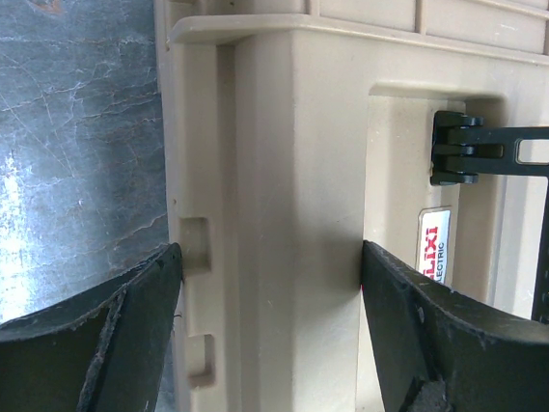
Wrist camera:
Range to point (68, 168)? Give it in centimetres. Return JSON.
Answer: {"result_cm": 28.4}
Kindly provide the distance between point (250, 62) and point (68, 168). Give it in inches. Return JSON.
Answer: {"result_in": 8.6}
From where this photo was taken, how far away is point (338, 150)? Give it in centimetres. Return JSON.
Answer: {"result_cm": 12.8}
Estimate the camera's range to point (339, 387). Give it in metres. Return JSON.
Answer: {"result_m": 0.145}
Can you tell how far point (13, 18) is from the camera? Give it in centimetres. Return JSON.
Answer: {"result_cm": 25.5}
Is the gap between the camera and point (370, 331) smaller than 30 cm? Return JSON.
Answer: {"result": true}
